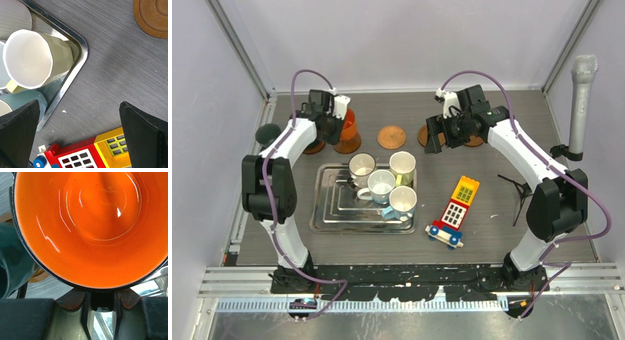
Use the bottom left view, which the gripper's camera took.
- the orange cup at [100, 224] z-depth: 15.6 cm
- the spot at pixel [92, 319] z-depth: 11.4 cm
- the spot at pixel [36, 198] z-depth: 10.4 cm
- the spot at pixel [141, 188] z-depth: 13.2 cm
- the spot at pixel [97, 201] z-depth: 15.3 cm
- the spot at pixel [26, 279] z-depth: 19.4 cm
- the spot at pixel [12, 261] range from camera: 16.0 cm
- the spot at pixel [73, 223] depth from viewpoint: 15.0 cm
